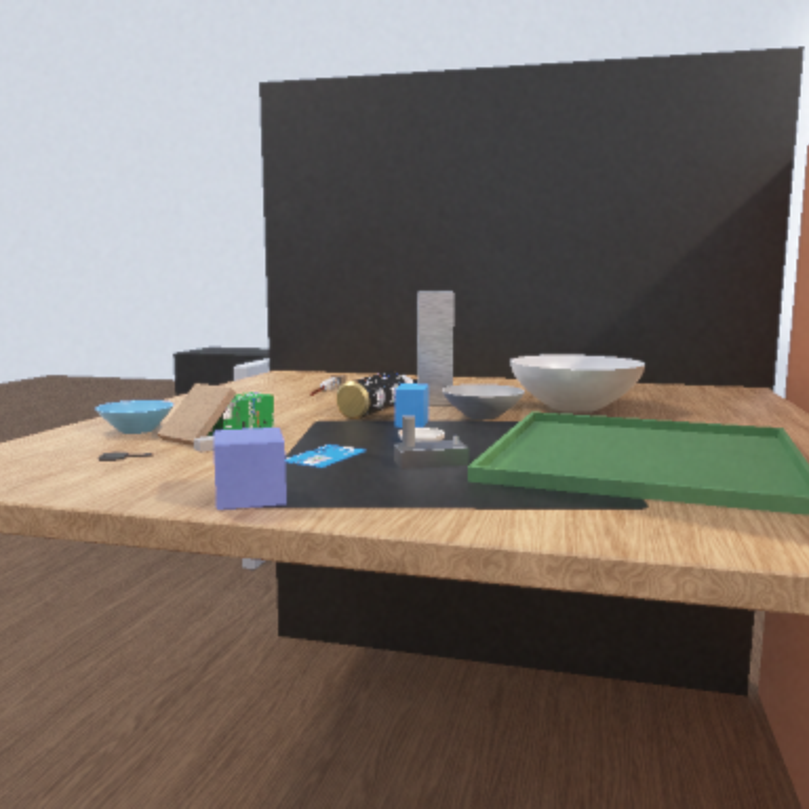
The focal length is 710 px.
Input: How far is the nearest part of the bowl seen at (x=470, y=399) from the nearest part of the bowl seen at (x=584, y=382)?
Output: about 2 cm
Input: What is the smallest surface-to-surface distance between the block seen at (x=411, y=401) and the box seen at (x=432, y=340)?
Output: about 11 cm
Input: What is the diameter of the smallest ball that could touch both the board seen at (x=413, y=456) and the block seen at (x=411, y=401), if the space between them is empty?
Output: about 16 cm
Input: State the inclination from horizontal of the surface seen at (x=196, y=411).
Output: about 43 deg
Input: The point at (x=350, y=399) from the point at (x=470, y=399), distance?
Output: about 17 cm
